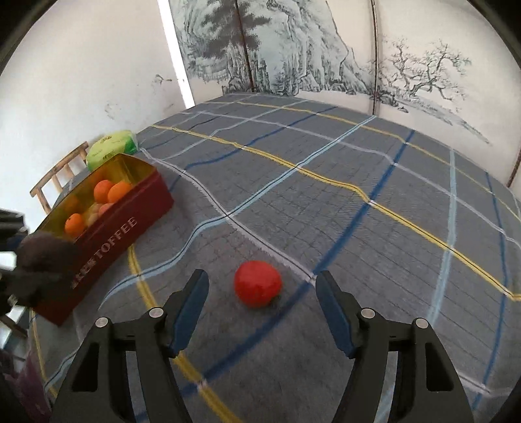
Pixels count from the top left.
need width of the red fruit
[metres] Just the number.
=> 0.032
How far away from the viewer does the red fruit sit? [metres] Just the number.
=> 0.120
